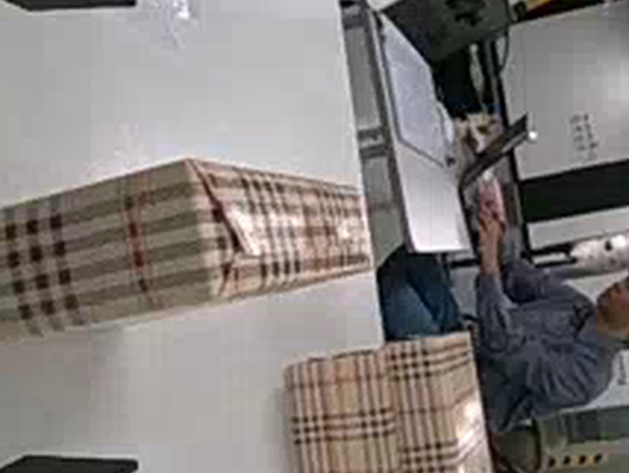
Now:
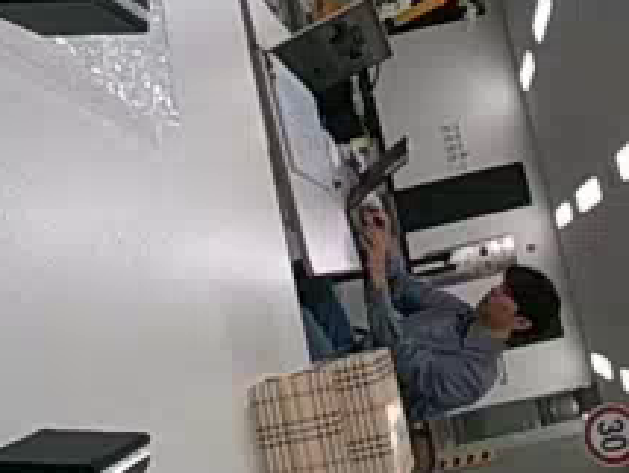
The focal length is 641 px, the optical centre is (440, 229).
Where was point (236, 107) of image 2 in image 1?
[310, 38]
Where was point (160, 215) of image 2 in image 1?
[168, 136]
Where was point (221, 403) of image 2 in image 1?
[240, 383]
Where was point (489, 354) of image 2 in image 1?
[605, 353]
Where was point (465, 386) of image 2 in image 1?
[576, 385]
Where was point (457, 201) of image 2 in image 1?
[582, 193]
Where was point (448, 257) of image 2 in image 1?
[570, 249]
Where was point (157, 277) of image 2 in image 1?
hidden
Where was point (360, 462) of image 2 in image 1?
out of view
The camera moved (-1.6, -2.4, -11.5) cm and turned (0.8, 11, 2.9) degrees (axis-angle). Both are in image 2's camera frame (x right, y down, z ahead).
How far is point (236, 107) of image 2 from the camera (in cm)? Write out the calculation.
In image 1: (310, 38)
Lens distortion: small
Without the rotation = (310, 38) rotated by (-0.8, -11, -2.9) degrees = (166, 47)
Disparity in x = 166 - 236 = -70 px
Pixels from centre = 166 - 440 = -274 px
Depth = (focal length * move right - pixels from centre * move ahead) / disparity = (641 * (-1.6) - (-274) * (-11.5)) / (-70) = (-1025.6 - 3151) / (-70) = -4176.6 / (-70) = 59.7 cm
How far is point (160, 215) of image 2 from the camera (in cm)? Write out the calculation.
In image 1: (168, 136)
Lens distortion: small
Without the rotation = (168, 136) rotated by (-0.8, -11, -2.9) degrees = (4, 154)
Disparity in x = 4 - 160 = -156 px
Pixels from centre = 4 - 440 = -436 px
Depth = (focal length * move right - pixels from centre * move ahead) / disparity = (641 * (-1.6) - (-436) * (-11.5)) / (-156) = (-1025.6 - 5014) / (-156) = -6039.6 / (-156) = 38.7 cm
